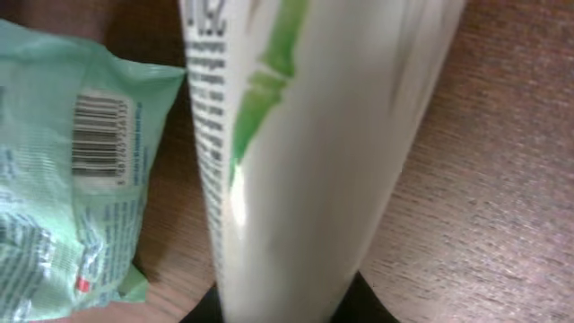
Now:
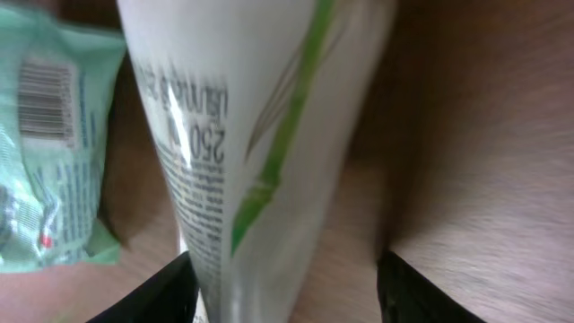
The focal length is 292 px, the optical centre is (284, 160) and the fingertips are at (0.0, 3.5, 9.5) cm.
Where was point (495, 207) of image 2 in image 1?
out of view
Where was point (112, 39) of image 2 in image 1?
[168, 69]
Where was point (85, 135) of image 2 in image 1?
[137, 170]
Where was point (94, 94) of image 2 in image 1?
[149, 127]
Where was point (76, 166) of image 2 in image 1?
[125, 204]
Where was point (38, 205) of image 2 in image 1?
[77, 247]
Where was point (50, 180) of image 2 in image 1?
[97, 220]
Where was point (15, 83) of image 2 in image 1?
[70, 118]
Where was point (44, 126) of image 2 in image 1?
[96, 162]
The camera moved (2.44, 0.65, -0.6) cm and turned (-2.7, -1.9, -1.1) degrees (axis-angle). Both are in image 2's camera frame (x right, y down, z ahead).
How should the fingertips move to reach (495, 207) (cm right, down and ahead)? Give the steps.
Match in image 1: out of view, so can't triangulate
Estimated depth ≈ 8.1 cm
Right of the camera = (x − centre x) × depth ÷ focal length = (495 − 284) × 8.1 ÷ 292 = 5.9 cm
Down from the camera = (y − centre y) × depth ÷ focal length = (207 − 160) × 8.1 ÷ 292 = 1.3 cm
Offset = (right, down, depth) − fingertips = (5.9, 1.3, 8.1) − (0.0, 3.5, 9.5) = (5.9, -2.2, -1.4) cm
Is that point where the fingertips would close? no
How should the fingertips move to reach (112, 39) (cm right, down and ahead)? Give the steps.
Match in image 1: (168, 69)
Lens distortion: small
With the camera's turn undone = (168, 69) rotated by (2.7, 1.9, 1.1) degrees = (179, 53)
Disparity in x = 179 − 112 = 67 px
Pixels from centre = 179 − 284 = -105 px
Depth = (focal length × move right − pixels from centre × move ahead) ÷ disparity = (292 × 2.44 − (-105) × (-0.6)) ÷ 67 = (712.48 − 63) ÷ 67 = 649.48 ÷ 67 = 9.7 cm
Right of the camera = (x − centre x) × depth ÷ focal length = (112 − 284) × 9.7 ÷ 292 = -5.7 cm
Down from the camera = (y − centre y) × depth ÷ focal length = (39 − 160) × 9.7 ÷ 292 = -4.0 cm
Offset = (right, down, depth) − fingertips = (-5.7, -4.0, 9.7) − (0.0, 3.5, 9.5) = (-5.7, -7.5, 0.2) cm
Is that point where the fingertips would close? no
